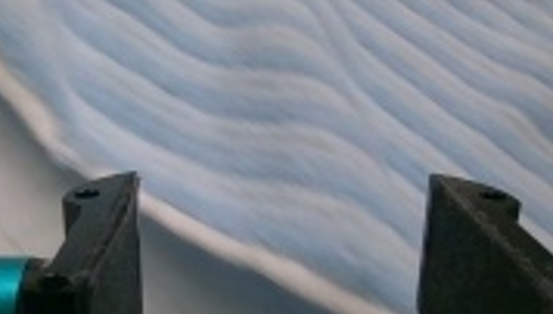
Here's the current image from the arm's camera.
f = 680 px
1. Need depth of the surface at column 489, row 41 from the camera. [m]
0.252 m.
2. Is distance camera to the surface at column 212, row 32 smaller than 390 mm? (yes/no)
Yes.
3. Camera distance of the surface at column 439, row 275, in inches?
4.0 in.
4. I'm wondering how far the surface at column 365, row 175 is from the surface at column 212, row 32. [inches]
2.6 in.
